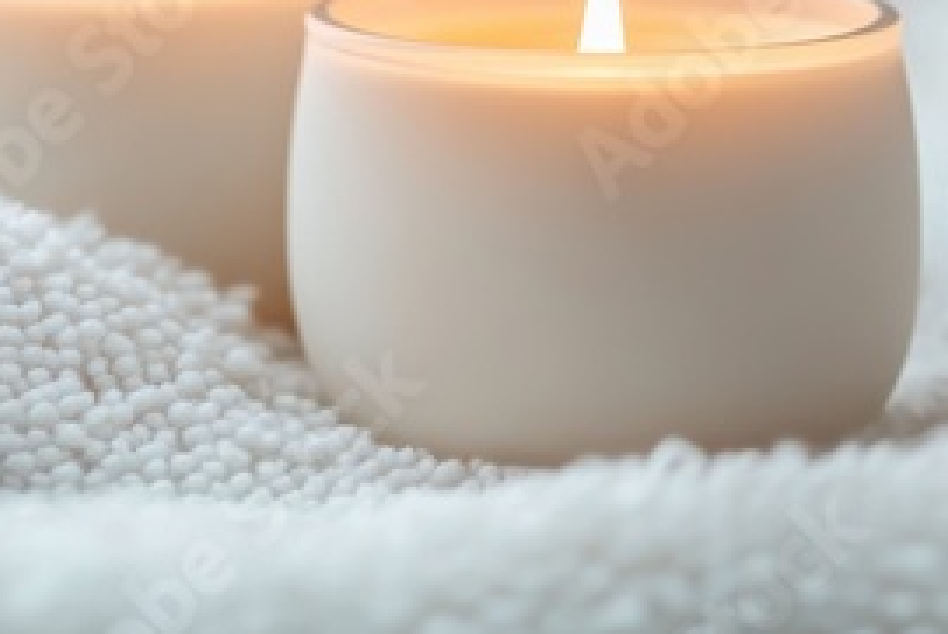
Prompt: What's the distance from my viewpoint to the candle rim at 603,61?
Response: About 53.2 cm

